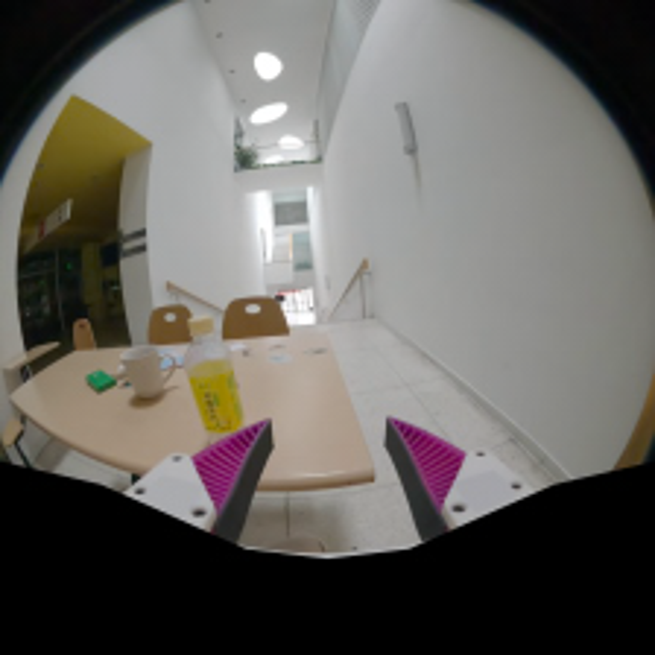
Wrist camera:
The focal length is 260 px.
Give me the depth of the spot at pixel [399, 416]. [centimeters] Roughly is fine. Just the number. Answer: 159
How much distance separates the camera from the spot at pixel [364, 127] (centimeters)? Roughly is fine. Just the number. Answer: 279
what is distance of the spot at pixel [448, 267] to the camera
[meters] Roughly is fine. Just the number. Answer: 1.83
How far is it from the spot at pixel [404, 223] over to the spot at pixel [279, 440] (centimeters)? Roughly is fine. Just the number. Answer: 261
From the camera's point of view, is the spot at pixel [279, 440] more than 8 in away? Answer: Yep.
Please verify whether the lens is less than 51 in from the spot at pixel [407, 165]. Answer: Nope.
